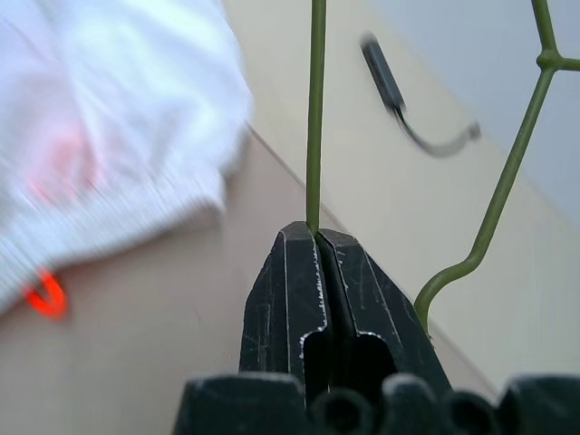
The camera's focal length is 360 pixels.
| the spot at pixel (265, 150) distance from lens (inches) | 11.8 |
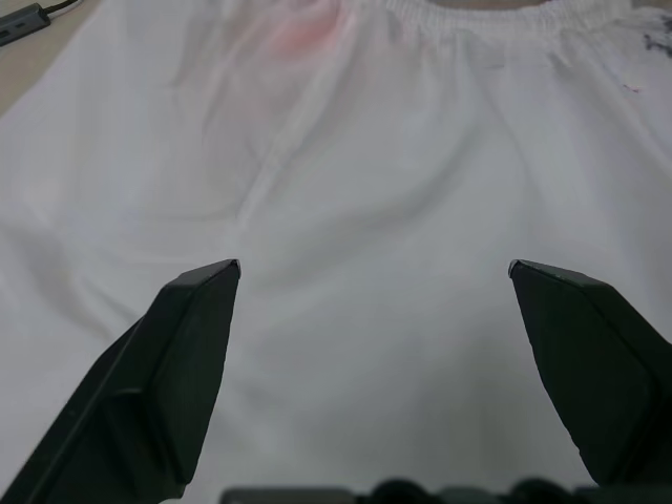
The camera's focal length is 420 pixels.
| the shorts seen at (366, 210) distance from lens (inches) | 7.6 |
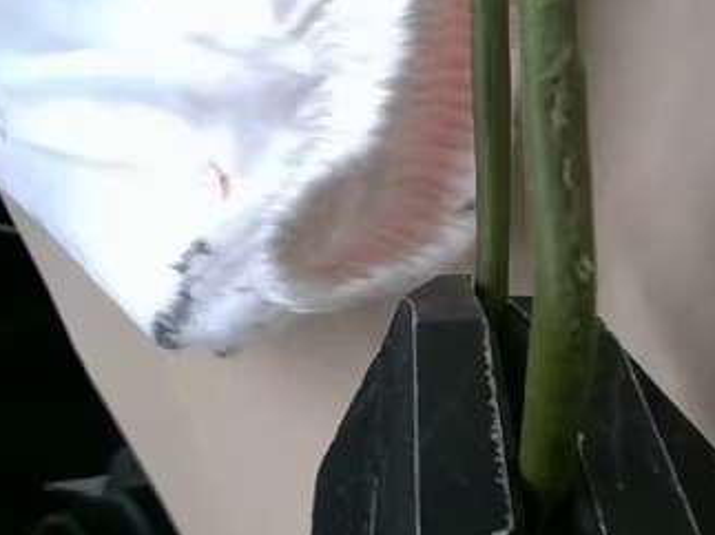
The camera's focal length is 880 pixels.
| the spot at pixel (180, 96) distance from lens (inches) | 8.1 |
